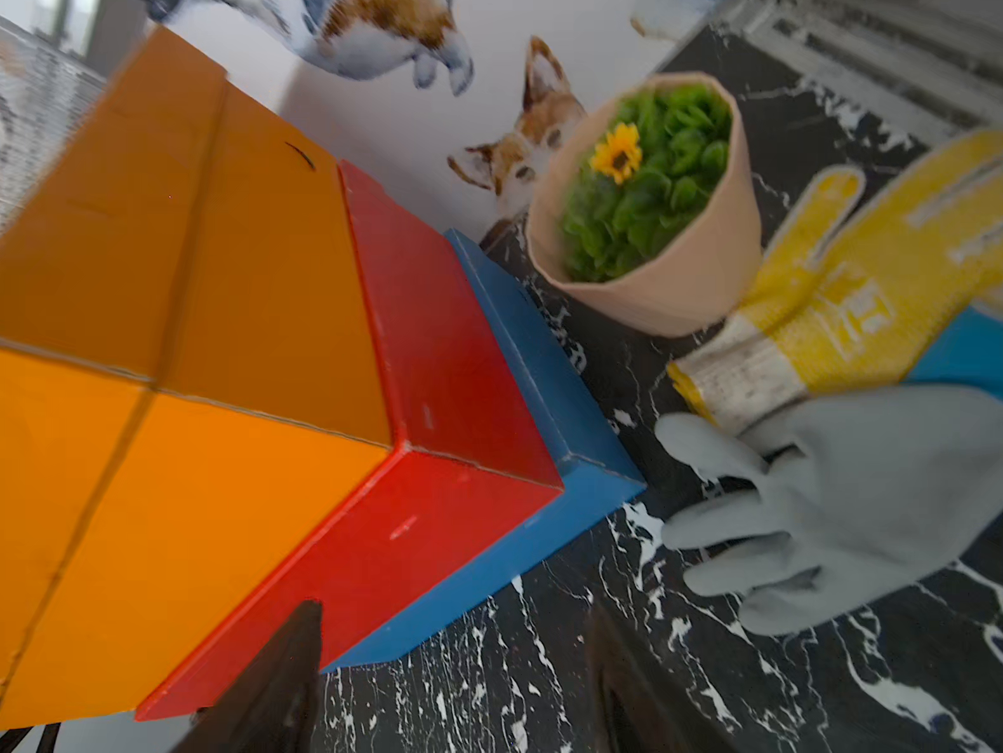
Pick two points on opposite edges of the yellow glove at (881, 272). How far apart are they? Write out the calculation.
Actual span ≈ 13.1 cm
Edge pixels: (848, 166), (911, 367)
Span in the image = √((911 - 848)² + (367 - 166)²) = 211 px
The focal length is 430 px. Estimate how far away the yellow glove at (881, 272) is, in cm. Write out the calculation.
Distance = focal length × actual span / span in the image = 430 × 13.1 / 211 = 26.7 cm
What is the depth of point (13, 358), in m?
0.10
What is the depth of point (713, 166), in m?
0.24
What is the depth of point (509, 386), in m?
0.28
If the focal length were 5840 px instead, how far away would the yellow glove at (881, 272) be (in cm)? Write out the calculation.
Distance = focal length × actual span / span in the image = 5840 × 13.1 / 211 = 362.6 cm
